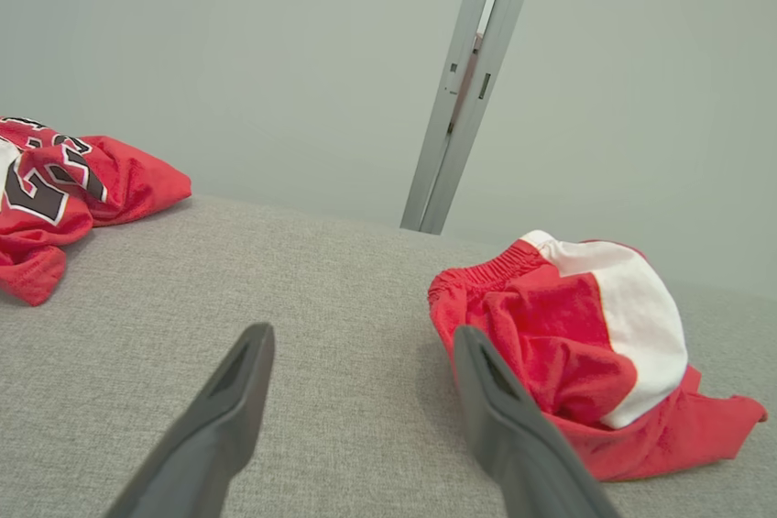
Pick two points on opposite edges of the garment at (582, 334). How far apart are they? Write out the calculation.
True size ~ 17.2 cm
Edges: (492, 259), (729, 458)
Size in pixels = sqrt((729 - 492)**2 + (458 - 259)**2) = 309 px
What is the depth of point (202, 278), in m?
0.300
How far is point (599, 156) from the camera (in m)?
0.711
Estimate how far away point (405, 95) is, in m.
0.655
